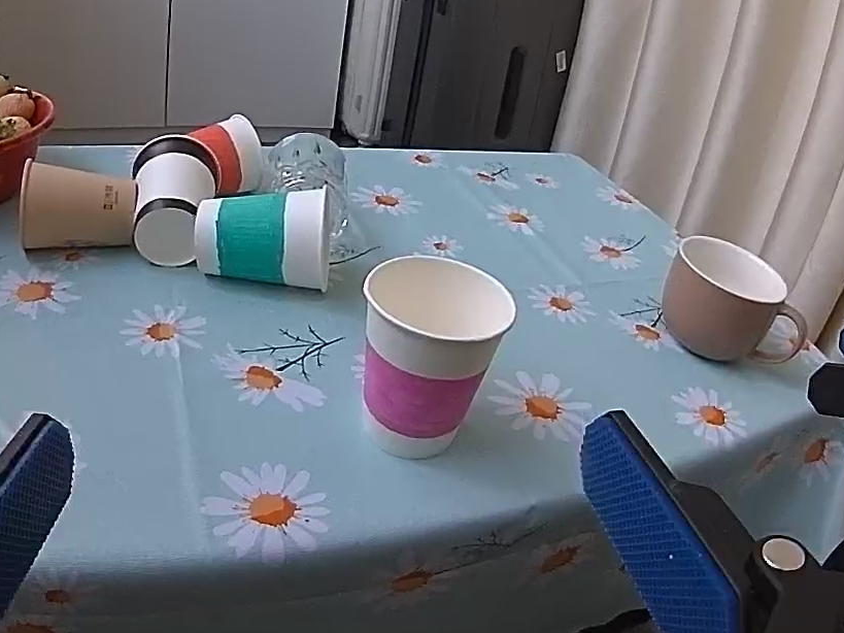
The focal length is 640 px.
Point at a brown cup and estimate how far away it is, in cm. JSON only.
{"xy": [76, 206], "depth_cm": 44.6}
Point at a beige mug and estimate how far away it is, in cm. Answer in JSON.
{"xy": [731, 299], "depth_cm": 39.7}
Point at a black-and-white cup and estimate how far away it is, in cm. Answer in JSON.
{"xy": [171, 204], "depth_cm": 44.5}
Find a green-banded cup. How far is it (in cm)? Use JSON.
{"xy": [264, 240], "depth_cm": 43.3}
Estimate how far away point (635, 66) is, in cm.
128.1
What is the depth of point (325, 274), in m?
0.442
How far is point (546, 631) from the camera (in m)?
0.413
